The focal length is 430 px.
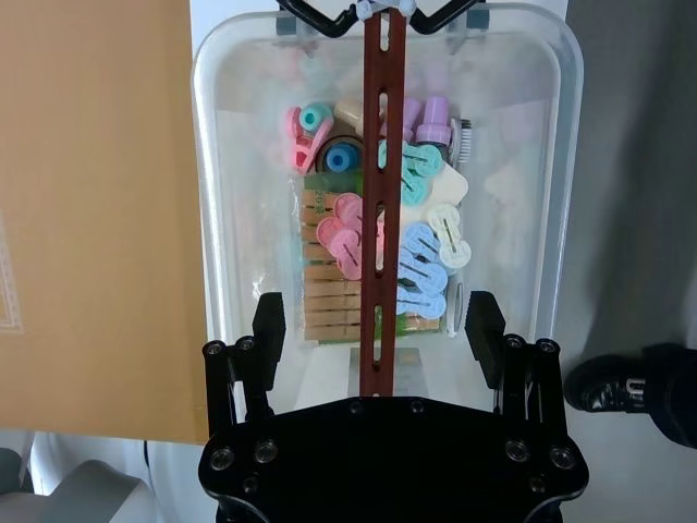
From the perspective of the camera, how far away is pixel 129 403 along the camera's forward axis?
1.649 ft

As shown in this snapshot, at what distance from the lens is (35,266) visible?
46.3 cm

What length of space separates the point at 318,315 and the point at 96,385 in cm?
31.1

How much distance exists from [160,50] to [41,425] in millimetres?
461

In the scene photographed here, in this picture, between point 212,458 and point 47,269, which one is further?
point 47,269

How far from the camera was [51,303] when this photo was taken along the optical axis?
0.473 m

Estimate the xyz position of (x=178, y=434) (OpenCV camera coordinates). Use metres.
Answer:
(-0.202, 0.206, 0.508)

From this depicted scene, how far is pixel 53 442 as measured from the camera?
26.80 inches

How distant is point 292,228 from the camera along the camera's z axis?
0.379 metres

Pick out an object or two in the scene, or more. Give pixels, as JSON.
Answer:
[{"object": "reddish-brown slotted bar", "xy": [381, 207]}]

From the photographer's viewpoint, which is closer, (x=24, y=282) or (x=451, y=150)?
(x=451, y=150)

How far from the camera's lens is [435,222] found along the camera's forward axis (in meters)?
0.357

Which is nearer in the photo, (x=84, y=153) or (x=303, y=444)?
(x=303, y=444)

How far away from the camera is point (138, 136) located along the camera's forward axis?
417mm

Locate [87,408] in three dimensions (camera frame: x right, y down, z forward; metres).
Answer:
(-0.311, 0.175, 0.508)

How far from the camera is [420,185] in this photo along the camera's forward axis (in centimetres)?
35.1

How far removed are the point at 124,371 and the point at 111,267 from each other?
125mm

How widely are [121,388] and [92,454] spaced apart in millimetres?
282
